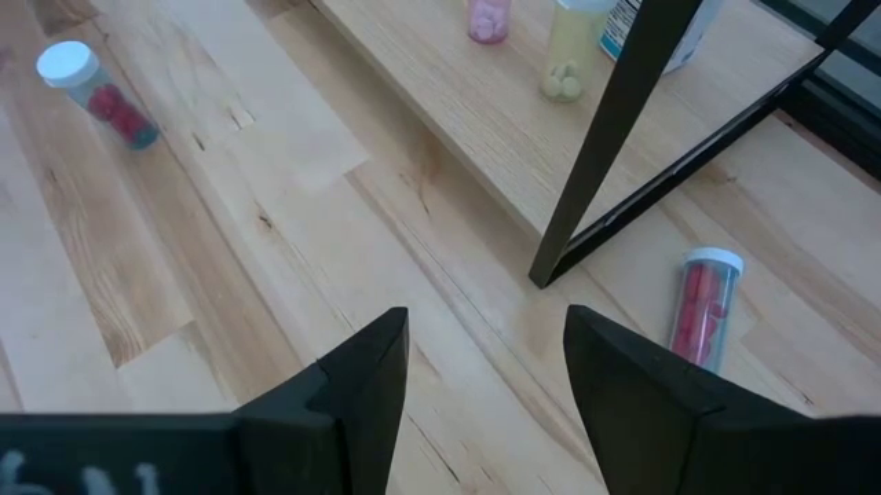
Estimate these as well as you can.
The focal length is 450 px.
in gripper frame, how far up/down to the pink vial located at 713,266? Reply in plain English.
For the arm to point straight at the pink vial located at 713,266, its up/down shift in gripper coordinates is 29 mm down.

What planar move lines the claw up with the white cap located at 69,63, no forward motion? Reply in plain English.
206 mm to the left and 66 mm up to line up with the white cap located at 69,63.

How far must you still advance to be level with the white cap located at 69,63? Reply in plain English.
151 mm or so.

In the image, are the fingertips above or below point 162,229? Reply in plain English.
The fingertips appear below point 162,229 in the image.

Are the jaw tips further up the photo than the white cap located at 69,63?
No.

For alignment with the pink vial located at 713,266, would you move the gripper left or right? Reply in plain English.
Right, judging by the image.

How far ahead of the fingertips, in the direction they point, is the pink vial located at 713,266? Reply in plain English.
108 mm ahead.

